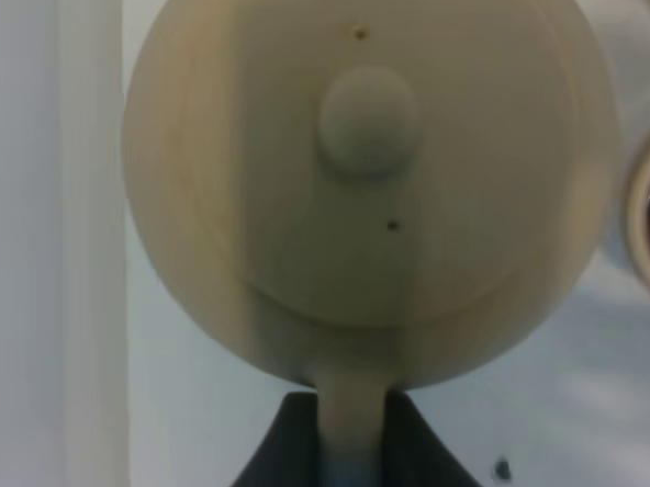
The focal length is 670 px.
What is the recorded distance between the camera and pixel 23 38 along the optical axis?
0.325m

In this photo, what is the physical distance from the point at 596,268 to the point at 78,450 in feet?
0.946

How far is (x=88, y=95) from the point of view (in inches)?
13.43

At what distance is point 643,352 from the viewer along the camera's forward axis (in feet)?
0.700

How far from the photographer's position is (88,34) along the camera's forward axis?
0.339 meters

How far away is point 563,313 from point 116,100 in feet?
0.780

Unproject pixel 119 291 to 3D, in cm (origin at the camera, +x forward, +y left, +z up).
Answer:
(34.5, 10.7, -2.5)

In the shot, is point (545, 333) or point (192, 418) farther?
point (192, 418)

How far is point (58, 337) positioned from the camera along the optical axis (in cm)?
35.7

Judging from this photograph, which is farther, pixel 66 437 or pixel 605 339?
pixel 66 437

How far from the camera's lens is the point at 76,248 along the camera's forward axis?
0.347 metres

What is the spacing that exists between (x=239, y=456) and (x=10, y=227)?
0.160 m

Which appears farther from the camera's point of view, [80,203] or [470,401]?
[80,203]

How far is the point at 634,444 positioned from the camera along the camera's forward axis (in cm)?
21.8

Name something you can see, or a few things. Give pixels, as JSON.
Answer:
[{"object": "teapot", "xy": [369, 174]}]

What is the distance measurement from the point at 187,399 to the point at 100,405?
0.057 meters

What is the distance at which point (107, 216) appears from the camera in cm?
34.6

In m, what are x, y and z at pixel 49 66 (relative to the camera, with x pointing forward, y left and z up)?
(0.334, 0.137, 0.088)
